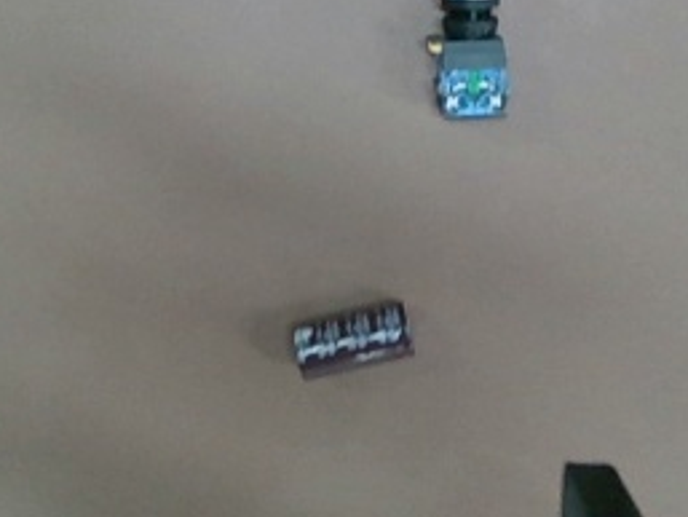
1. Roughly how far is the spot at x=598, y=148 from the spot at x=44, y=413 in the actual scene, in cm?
About 34 centimetres.
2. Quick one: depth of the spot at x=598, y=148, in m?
About 0.55 metres.
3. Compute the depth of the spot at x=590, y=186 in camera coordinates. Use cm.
About 56 centimetres.
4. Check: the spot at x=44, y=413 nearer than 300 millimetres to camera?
No.
